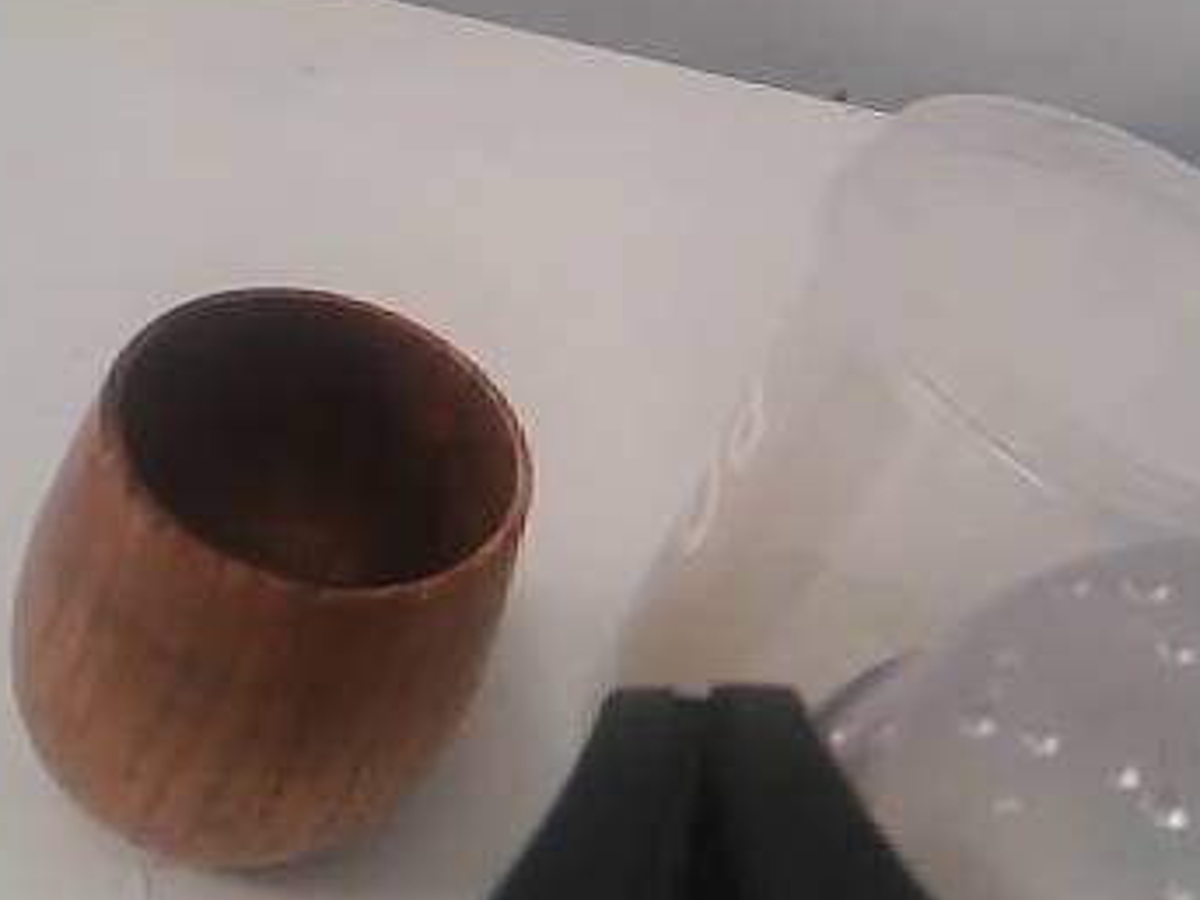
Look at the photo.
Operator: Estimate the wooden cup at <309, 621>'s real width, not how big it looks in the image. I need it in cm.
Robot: The wooden cup at <309, 621>: about 6.9 centimetres.
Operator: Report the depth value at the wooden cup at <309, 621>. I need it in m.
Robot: Maybe 0.241 metres.
